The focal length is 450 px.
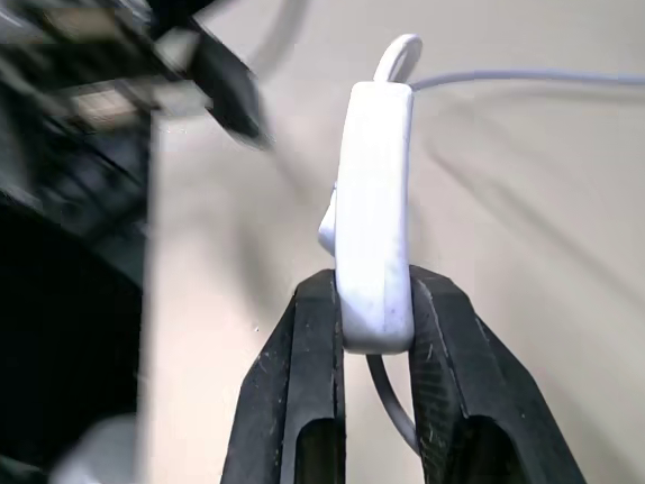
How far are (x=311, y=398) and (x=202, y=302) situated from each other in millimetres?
213

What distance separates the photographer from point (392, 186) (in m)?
0.092

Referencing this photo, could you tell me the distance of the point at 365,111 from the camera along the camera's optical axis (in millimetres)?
101

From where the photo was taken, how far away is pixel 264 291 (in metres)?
0.245

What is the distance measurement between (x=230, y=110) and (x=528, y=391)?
0.146 m

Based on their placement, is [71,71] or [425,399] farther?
[71,71]

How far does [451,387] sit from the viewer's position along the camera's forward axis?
0.063 metres

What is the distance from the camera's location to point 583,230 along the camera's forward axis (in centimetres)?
18.5

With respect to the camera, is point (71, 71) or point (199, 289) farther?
point (199, 289)

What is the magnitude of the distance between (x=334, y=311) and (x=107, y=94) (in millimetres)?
150

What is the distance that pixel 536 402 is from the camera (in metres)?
0.061

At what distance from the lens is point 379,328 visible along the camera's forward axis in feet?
0.265

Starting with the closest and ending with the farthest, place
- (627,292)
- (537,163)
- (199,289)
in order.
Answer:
(627,292)
(537,163)
(199,289)

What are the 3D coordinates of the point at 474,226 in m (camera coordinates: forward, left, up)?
(0.212, -0.073, 0.008)

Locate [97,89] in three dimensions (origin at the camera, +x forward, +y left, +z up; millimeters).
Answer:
(170, 87, 59)

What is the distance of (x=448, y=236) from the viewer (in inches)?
8.44

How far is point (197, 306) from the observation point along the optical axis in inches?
10.30

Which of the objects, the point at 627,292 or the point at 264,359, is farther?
the point at 627,292

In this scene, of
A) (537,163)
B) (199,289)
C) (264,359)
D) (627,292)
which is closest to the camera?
(264,359)

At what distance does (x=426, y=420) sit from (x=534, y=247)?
14.5 cm

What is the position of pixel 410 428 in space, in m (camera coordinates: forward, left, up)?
(0.089, -0.018, -0.038)

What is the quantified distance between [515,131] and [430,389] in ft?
0.672

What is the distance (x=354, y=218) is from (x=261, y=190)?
0.708 ft
